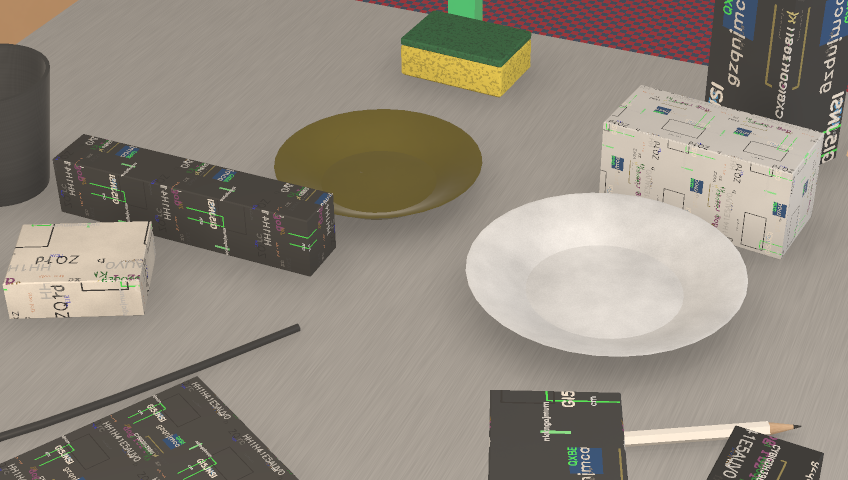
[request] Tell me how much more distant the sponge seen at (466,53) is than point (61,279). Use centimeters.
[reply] 23.6
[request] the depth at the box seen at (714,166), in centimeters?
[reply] 102.2
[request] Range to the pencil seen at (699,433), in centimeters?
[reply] 88.0
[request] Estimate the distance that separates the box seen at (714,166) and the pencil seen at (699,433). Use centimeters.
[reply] 21.7
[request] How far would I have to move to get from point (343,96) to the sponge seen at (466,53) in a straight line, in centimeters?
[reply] 10.4
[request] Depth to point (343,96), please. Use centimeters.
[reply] 122.5
